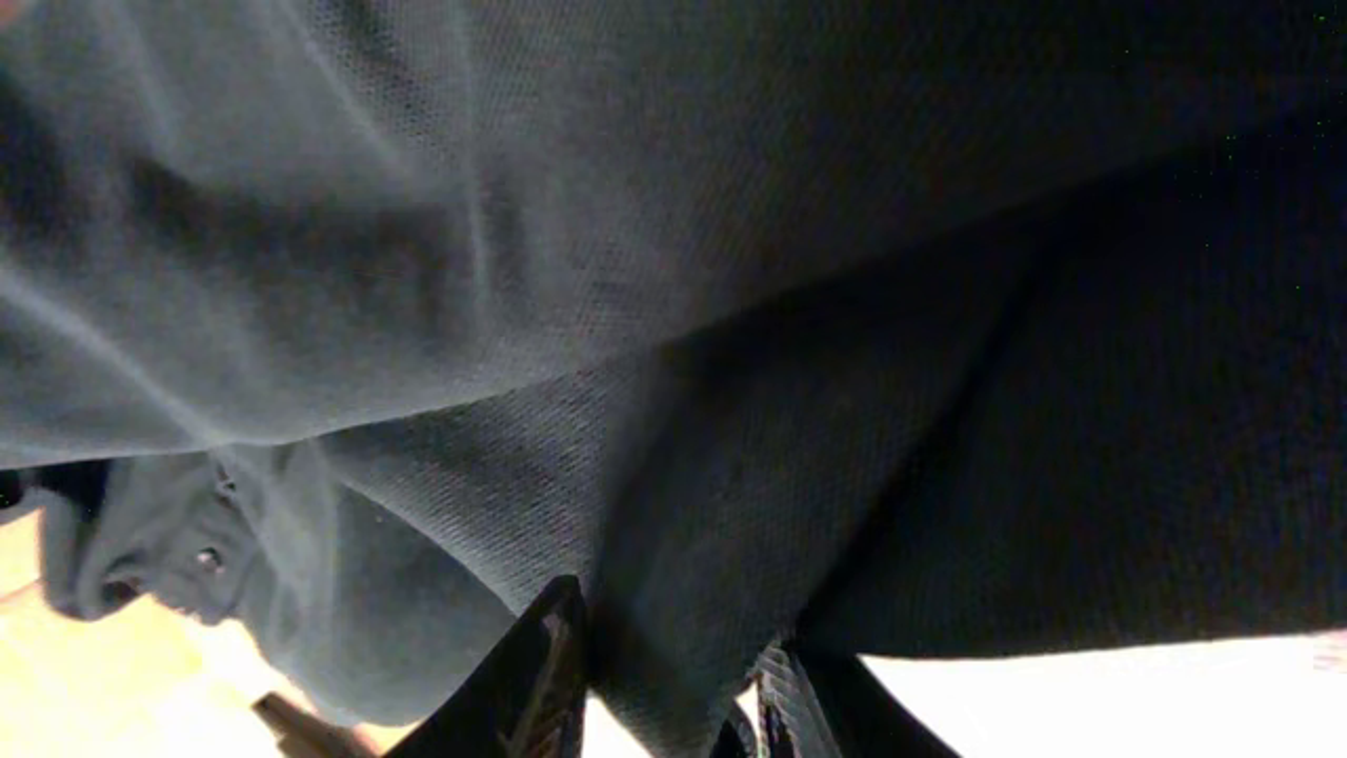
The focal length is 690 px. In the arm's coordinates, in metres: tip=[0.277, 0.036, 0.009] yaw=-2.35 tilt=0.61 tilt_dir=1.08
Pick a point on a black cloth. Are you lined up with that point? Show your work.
Black cloth: at (676, 293)
Going straight down, the gripper lands at: (665, 626)
Gap right in the image ≈ -0.004 m
Gap up in the image ≈ 0.047 m
Image right, in the arm's axes = (cos(yaw), sin(yaw)) = (cos(-2.35), sin(-2.35)) = (-0.703, -0.711)
Image up, in the arm's axes = (-sin(yaw), cos(yaw)) = (0.711, -0.703)
Move = gap right × image right + gap up × image up = -0.004 × (-0.703, -0.711) + 0.047 × (0.711, -0.703) = (0.036, -0.030) m
New position = tip + move = (0.277, 0.036) + (0.036, -0.030) = (0.313, 0.006) m
Length of the move = √(0.036² + (-0.030)²) = 0.047 m
Lined up (within 0.02 m)? 0.047 ≥ 0.02, so no
